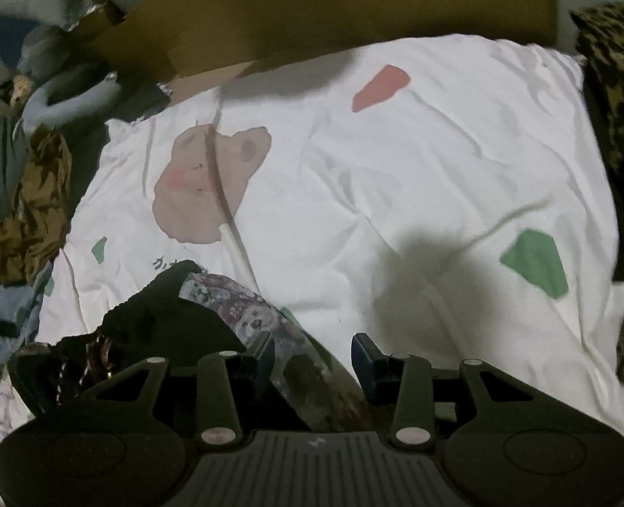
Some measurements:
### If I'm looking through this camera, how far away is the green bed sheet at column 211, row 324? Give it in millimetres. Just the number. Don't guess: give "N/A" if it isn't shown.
N/A

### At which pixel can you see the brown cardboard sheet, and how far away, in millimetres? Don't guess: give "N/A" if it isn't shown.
column 322, row 18, 385 millimetres

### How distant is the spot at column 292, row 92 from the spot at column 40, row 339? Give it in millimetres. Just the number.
586

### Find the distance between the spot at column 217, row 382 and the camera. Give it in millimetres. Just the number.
76

